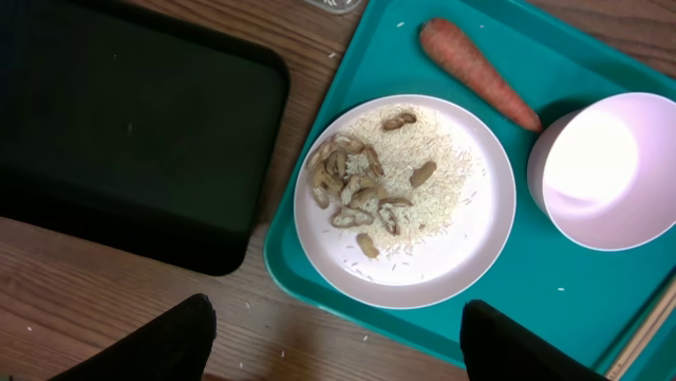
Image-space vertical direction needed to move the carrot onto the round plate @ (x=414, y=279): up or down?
down
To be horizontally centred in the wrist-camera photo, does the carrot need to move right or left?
left
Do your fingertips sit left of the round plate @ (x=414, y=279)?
yes
